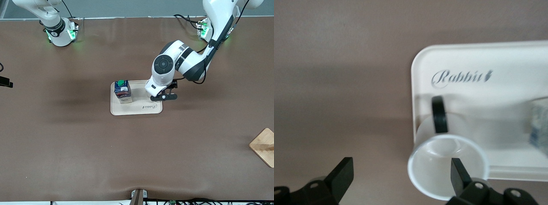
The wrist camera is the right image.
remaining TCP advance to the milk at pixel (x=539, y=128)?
About 0.063 meters

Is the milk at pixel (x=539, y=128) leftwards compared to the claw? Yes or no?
No

